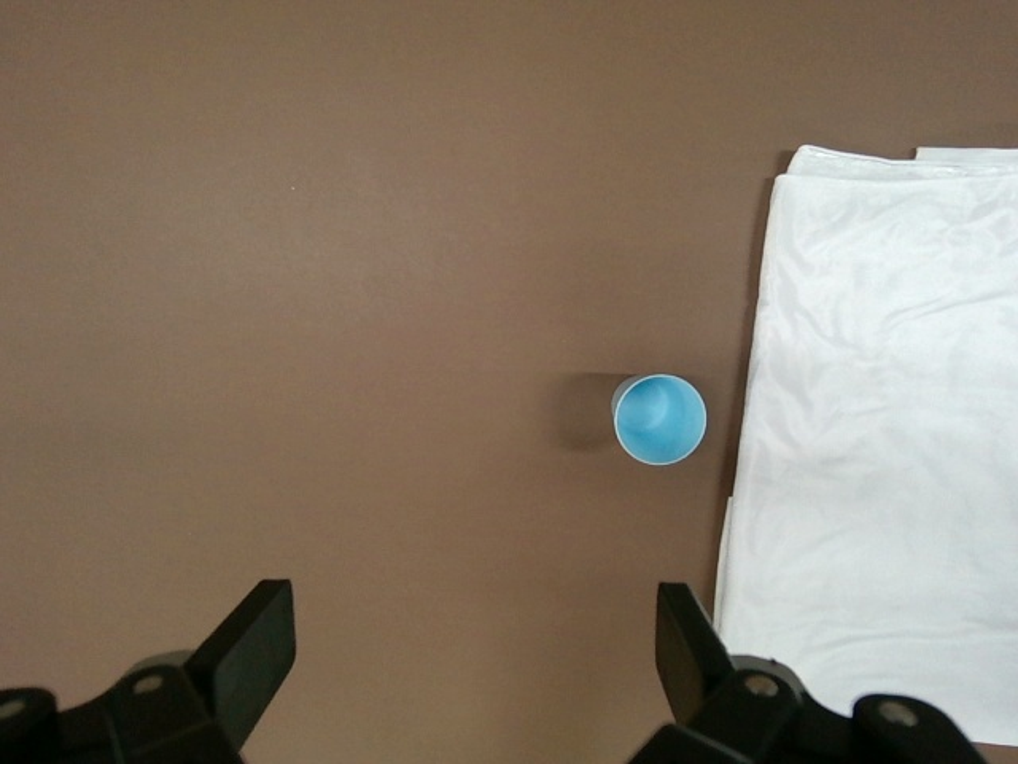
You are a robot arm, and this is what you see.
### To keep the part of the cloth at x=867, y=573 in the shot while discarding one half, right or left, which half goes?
Left.

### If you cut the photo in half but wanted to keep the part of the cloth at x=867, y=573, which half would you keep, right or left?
Right.

